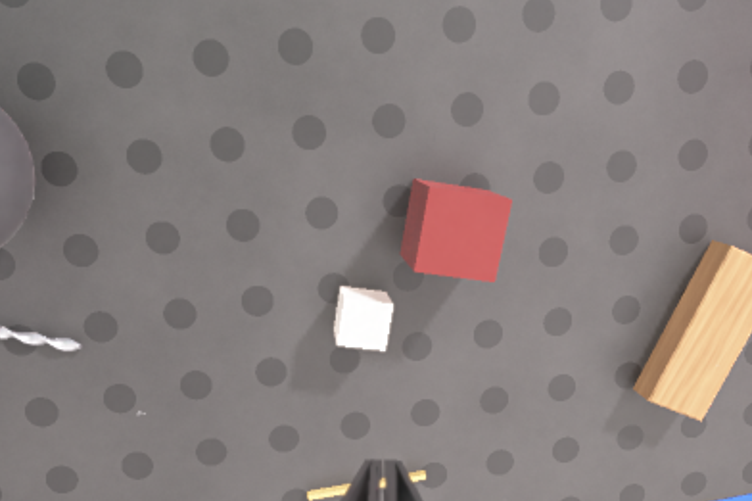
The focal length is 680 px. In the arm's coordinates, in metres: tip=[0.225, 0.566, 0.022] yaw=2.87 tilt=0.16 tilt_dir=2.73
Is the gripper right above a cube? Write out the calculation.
Cube: pixel (363, 317)
Spot straight below the gripper: (344, 345)
Offset right in the picture ≈ 0.008 m
Offset up in the picture ≈ 0.012 m
Picture right, in the arm's axes = (cos(yaw), sin(yaw)) = (cos(2.87), sin(2.87)) = (-0.963, 0.268)
Picture up, in the arm's axes = (-sin(yaw), cos(yaw)) = (-0.268, -0.963)
Move = offset right × picture right + offset up × picture up = 0.008 × (-0.963, 0.268) + 0.012 × (-0.268, -0.963) = (-0.011, -0.009) m
Goal = tip + move = (0.225, 0.566) + (-0.011, -0.009) = (0.214, 0.557) m
Distance to move = √((-0.011)² + (-0.009)²) = 0.014 m
Lined up (within 0.02 m)? 0.014 < 0.02, so yes
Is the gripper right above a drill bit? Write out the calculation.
Drill bit: pixel (0, 333)
Spot straight below the gripper: (344, 345)
Offset right in the picture ≈ -0.140 m
Offset up in the picture ≈ 0.004 m
Picture right, in the arm's axes = (cos(yaw), sin(yaw)) = (cos(2.87), sin(2.87)) = (-0.963, 0.268)
Picture up, in the arm's axes = (-sin(yaw), cos(yaw)) = (-0.268, -0.963)
Move = offset right × picture right + offset up × picture up = -0.140 × (-0.963, 0.268) + 0.004 × (-0.268, -0.963) = (0.134, -0.041) m
Goal = tip + move = (0.225, 0.566) + (0.134, -0.041) = (0.359, 0.525) m
Distance to move = √(0.134² + (-0.041)²) = 0.140 m
Lined up (within 0.02 m)? 0.140 ≥ 0.02, so no
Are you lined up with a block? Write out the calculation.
Block: pixel (455, 231)
Spot straight below the gripper: (344, 345)
Offset right in the picture ≈ 0.042 m
Offset up in the picture ≈ 0.050 m
Picture right, in the arm's axes = (cos(yaw), sin(yaw)) = (cos(2.87), sin(2.87)) = (-0.963, 0.268)
Picture up, in the arm's axes = (-sin(yaw), cos(yaw)) = (-0.268, -0.963)
Move = offset right × picture right + offset up × picture up = 0.042 × (-0.963, 0.268) + 0.050 × (-0.268, -0.963) = (-0.054, -0.037) m
Goal = tip + move = (0.225, 0.566) + (-0.054, -0.037) = (0.171, 0.529) m
Distance to move = √((-0.054)² + (-0.037)²) = 0.065 m
Lined up (within 0.02 m)? 0.065 ≥ 0.02, so no
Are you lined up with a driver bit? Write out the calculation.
Driver bit: pixel (340, 488)
Spot straight below the gripper: (344, 345)
Offset right in the picture ≈ 0.000 m
Offset up in the picture ≈ -0.077 m
Picture right, in the arm's axes = (cos(yaw), sin(yaw)) = (cos(2.87), sin(2.87)) = (-0.963, 0.268)
Picture up, in the arm's axes = (-sin(yaw), cos(yaw)) = (-0.268, -0.963)
Move = offset right × picture right + offset up × picture up = 0.000 × (-0.963, 0.268) + (-0.077) × (-0.268, -0.963) = (0.021, 0.074) m
Goal = tip + move = (0.225, 0.566) + (0.021, 0.074) = (0.246, 0.640) m
Distance to move = √(0.021² + 0.074²) = 0.077 m
Lined up (within 0.02 m)? 0.077 ≥ 0.02, so no
